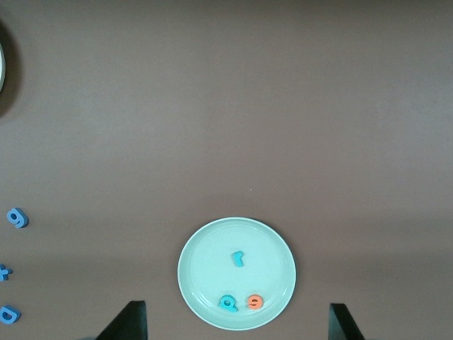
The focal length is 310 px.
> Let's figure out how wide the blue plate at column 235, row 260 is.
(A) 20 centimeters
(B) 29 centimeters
A
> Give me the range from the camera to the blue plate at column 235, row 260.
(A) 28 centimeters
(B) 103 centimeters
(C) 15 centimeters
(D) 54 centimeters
D
